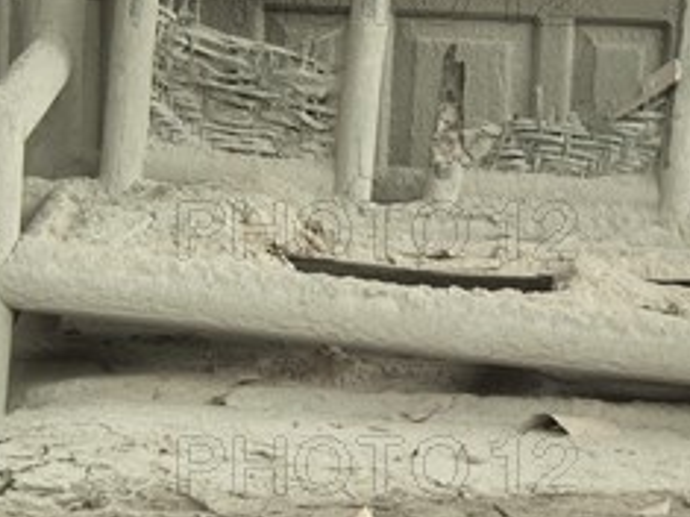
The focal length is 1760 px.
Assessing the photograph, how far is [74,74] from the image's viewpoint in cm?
524

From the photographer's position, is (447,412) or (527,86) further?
(527,86)

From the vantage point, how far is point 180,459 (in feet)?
12.7

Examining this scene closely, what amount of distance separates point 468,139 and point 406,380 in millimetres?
768

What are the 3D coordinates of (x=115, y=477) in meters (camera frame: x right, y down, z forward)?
(-0.48, 0.46, 3.74)

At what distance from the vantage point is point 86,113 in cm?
561

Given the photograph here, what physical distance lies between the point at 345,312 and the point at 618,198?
94 centimetres

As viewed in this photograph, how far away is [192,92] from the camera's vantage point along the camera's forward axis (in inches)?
193

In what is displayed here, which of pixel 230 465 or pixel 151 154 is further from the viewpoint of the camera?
pixel 151 154

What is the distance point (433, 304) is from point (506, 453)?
41cm

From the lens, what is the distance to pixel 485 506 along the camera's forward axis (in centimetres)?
358

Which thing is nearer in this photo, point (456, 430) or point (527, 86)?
point (456, 430)

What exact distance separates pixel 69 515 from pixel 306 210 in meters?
1.35

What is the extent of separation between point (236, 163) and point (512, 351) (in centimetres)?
106

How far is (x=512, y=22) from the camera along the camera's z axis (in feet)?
18.0

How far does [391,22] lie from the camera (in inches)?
217

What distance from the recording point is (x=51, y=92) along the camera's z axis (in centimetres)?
458

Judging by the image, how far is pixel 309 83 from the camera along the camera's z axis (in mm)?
4866

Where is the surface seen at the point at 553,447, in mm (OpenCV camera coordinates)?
(479, 435, 4021)

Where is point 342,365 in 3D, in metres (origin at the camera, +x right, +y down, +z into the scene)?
(-0.01, 0.28, 4.64)

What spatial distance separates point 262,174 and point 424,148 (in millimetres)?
900
